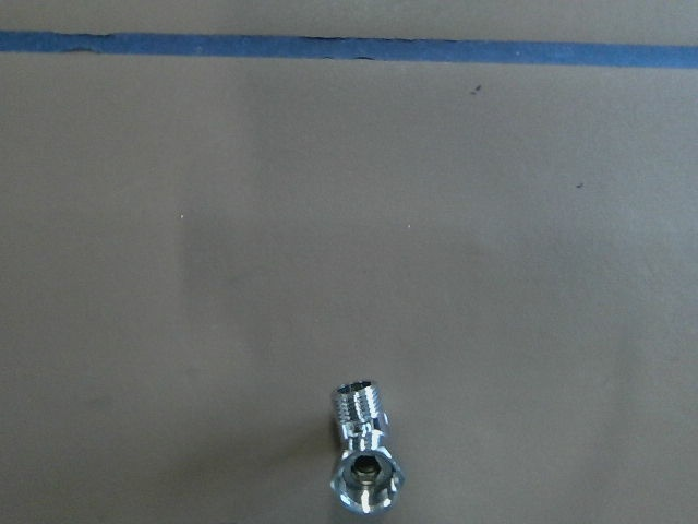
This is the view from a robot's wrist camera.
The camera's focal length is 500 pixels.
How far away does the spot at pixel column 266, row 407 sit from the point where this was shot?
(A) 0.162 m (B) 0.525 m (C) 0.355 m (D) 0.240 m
(D)
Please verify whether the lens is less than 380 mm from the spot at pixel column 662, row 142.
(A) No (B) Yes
(B)
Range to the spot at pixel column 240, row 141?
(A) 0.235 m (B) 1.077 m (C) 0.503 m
(A)
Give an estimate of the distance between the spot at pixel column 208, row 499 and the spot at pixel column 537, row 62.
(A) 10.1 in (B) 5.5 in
(A)
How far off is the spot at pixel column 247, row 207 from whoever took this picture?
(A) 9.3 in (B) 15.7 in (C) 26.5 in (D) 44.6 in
(A)
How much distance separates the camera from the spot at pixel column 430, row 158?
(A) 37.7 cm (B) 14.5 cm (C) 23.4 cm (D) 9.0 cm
(C)
